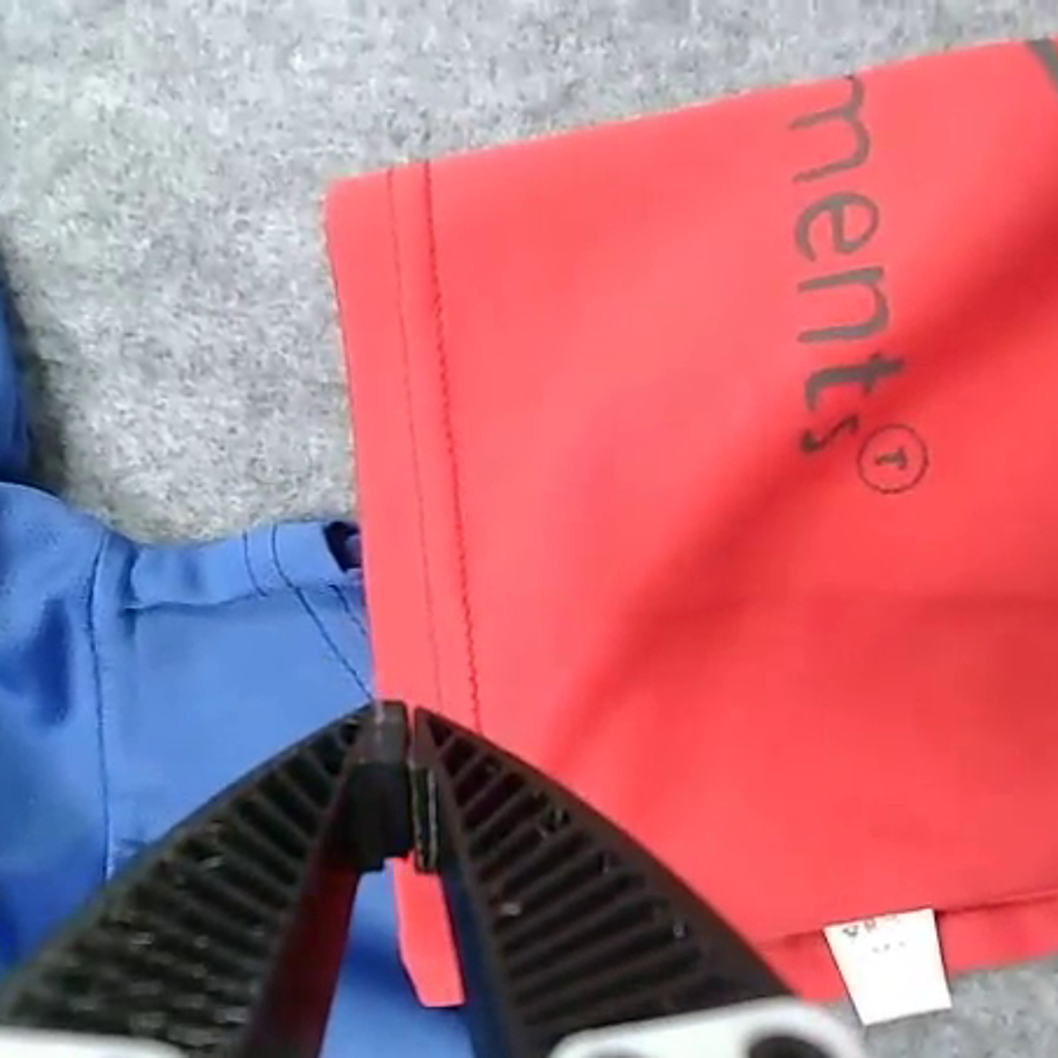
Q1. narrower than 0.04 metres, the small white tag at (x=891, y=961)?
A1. yes

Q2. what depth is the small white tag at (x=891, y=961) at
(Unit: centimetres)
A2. 16.9

